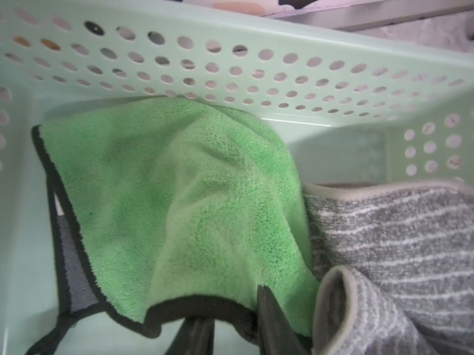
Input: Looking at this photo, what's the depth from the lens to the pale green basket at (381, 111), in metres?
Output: About 0.162 metres
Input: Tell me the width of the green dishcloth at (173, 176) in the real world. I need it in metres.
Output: About 0.158 metres
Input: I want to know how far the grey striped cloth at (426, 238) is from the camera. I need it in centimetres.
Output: About 12.1 centimetres
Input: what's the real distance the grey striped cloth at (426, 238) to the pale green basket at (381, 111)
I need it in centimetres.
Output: About 9.5 centimetres
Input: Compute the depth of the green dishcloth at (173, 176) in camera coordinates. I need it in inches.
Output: About 5.2 inches
